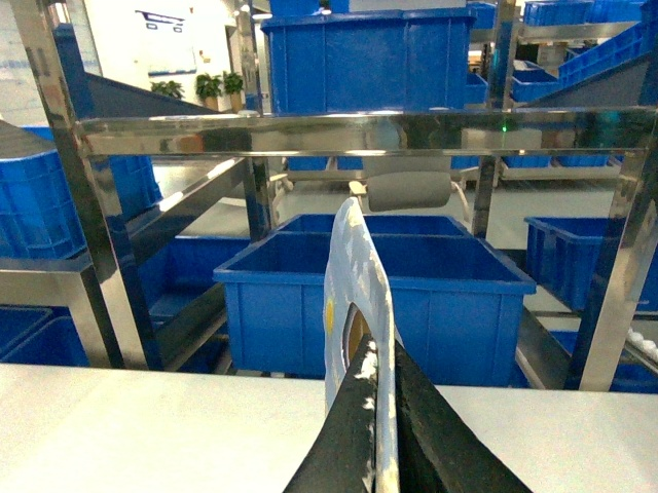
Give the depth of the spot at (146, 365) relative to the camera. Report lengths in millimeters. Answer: About 626 millimeters
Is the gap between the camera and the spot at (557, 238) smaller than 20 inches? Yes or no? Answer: No
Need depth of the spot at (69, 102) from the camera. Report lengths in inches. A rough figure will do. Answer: About 19 inches
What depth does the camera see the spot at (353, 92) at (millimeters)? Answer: About 712 millimeters
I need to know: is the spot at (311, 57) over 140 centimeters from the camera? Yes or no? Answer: No
